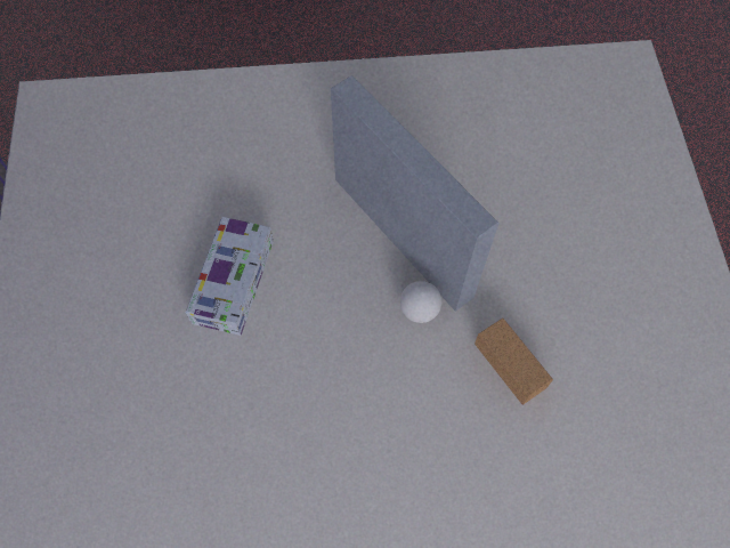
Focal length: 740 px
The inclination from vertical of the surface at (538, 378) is 89 deg.
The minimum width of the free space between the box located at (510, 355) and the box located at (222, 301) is 22 cm.
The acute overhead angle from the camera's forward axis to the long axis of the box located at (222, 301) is 13 deg.
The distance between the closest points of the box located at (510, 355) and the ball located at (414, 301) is 4 cm.
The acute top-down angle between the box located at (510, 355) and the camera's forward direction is 35 deg.
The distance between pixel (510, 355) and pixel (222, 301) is 27 cm.
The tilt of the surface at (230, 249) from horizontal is 0 deg.
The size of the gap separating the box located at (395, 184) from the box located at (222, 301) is 9 cm.
